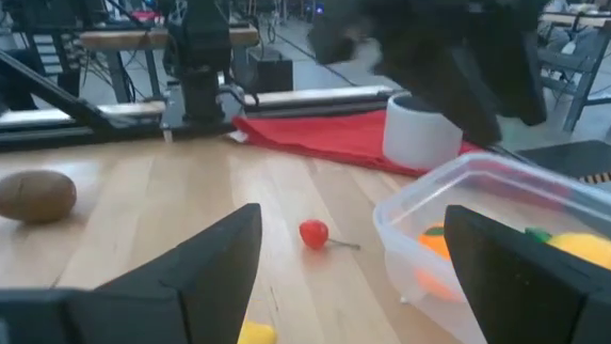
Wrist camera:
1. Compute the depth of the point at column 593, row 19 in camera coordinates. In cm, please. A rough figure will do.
about 235 cm
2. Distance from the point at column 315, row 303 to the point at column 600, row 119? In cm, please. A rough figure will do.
about 363 cm
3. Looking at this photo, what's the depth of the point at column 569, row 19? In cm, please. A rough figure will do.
about 249 cm
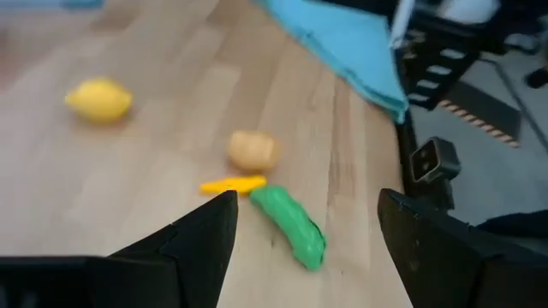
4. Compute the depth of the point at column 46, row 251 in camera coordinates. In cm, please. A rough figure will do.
about 22 cm
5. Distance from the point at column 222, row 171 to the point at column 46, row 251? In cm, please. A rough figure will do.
about 16 cm
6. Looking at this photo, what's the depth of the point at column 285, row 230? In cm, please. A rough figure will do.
about 25 cm
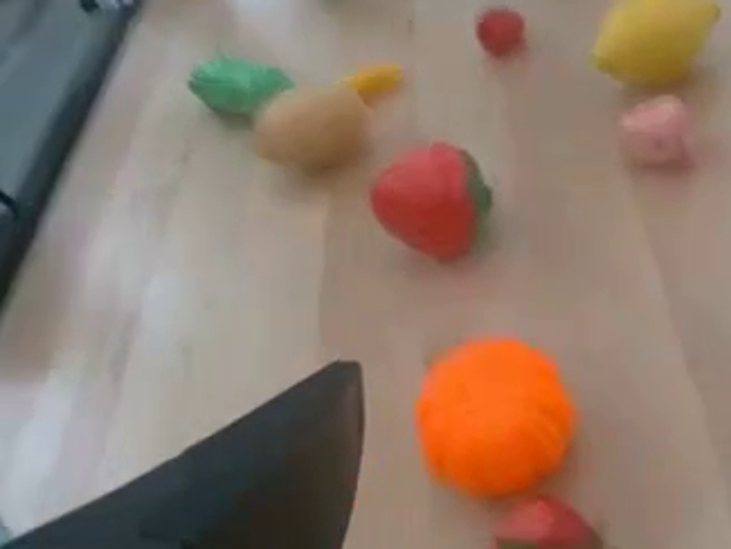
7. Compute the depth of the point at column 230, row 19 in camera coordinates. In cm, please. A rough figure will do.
about 55 cm
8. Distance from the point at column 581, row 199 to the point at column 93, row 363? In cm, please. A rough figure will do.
about 23 cm
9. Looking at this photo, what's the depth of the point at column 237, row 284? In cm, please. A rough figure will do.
about 36 cm
